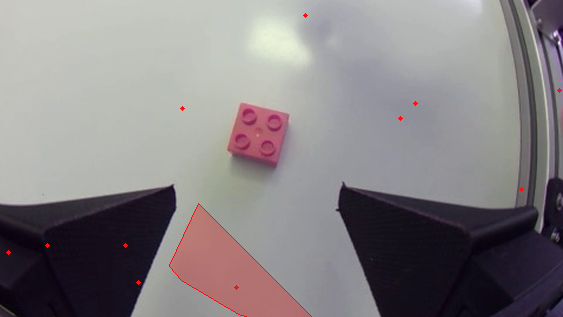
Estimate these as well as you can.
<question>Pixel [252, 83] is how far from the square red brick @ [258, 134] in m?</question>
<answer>0.047 m</answer>
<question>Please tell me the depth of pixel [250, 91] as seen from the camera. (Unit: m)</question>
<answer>0.183 m</answer>
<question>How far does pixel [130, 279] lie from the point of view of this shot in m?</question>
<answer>0.071 m</answer>
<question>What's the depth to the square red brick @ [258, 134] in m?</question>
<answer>0.159 m</answer>
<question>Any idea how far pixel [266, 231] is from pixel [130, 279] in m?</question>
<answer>0.108 m</answer>
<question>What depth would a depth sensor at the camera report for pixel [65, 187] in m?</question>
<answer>0.171 m</answer>
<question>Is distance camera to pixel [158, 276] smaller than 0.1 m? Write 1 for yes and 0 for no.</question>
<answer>0</answer>
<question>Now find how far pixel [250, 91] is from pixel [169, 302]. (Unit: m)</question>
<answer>0.166 m</answer>
